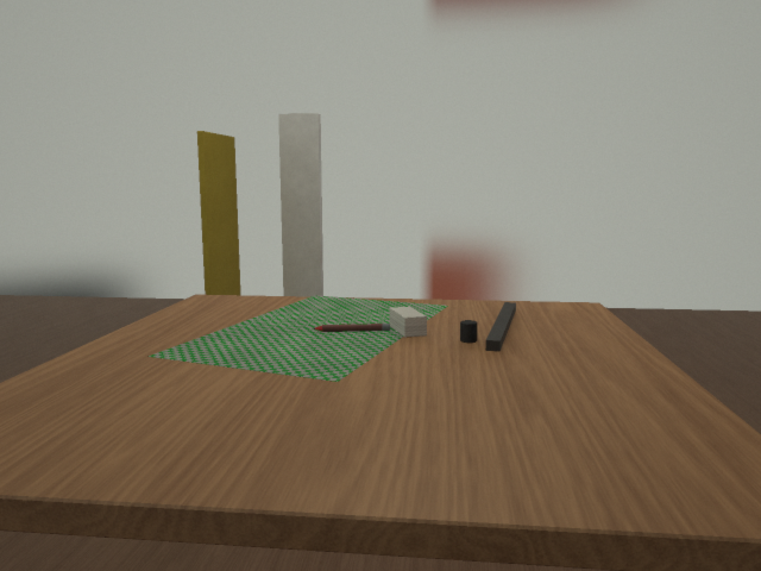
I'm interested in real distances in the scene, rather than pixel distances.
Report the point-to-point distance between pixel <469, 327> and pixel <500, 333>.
4.5 centimeters.
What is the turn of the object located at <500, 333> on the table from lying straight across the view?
73°.
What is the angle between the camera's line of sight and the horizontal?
10°.
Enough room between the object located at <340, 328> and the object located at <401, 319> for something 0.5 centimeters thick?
Yes.
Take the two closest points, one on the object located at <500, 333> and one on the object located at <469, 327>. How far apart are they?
1.8 centimeters.
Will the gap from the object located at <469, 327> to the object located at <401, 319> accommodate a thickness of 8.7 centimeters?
No.
